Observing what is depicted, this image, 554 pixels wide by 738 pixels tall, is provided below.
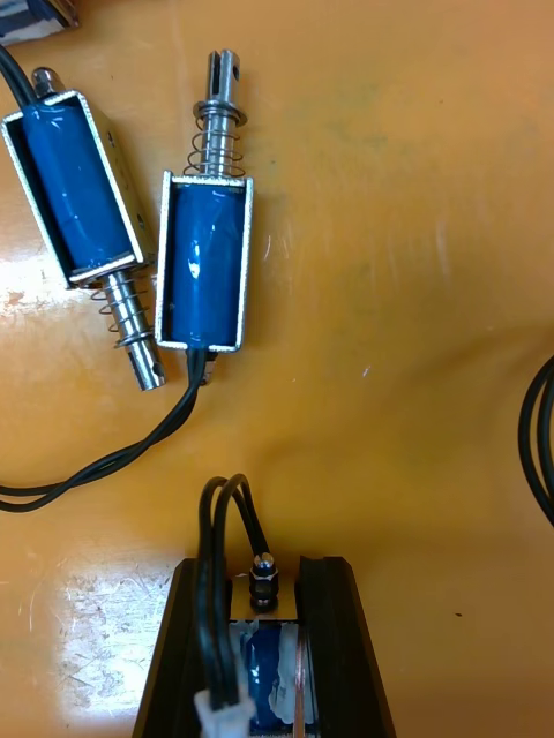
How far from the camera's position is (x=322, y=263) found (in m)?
0.090

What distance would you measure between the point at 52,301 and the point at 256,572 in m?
0.070

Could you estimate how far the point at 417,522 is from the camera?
0.099 metres

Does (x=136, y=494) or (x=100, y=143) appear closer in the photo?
(x=100, y=143)

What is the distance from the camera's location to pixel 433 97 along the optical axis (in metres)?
0.085

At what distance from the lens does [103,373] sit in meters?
0.094

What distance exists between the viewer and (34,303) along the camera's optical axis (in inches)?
3.62

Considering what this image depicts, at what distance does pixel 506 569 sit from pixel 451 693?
1.36 inches

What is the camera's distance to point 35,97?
0.074m

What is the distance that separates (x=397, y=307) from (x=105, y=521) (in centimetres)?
7.8

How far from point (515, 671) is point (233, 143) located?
0.132m

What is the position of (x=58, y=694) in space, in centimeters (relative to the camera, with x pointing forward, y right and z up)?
(10.9, -5.1, -8.2)

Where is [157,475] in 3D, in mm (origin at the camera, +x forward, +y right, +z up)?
(98, -24, -26)

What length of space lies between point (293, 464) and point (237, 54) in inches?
3.21

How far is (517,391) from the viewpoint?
94mm

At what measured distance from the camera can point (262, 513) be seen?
0.100 m

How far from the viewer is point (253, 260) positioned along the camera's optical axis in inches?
3.56

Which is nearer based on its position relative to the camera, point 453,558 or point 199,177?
point 199,177

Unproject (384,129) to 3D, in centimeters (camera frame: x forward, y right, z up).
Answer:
(8.6, 2.3, 4.3)

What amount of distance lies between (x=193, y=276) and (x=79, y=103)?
0.034 meters

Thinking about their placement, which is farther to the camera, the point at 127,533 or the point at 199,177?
the point at 127,533
